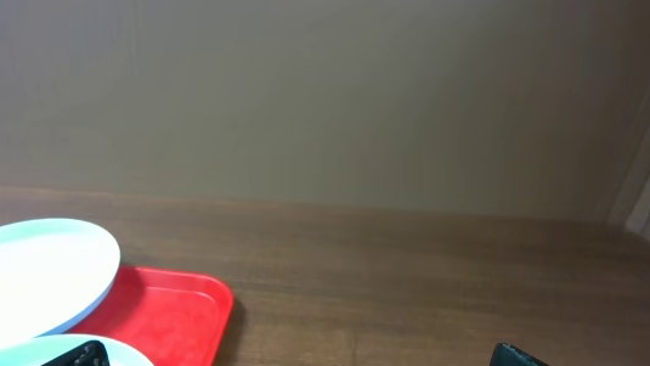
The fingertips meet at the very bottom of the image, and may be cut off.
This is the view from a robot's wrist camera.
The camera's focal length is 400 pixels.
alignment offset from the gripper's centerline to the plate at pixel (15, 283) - left 28.2 cm, then down 15.0 cm
